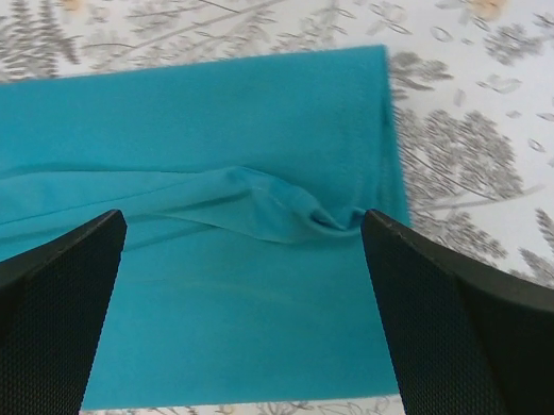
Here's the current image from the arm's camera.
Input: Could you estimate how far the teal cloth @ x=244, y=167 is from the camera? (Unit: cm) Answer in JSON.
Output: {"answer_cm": 22.5}
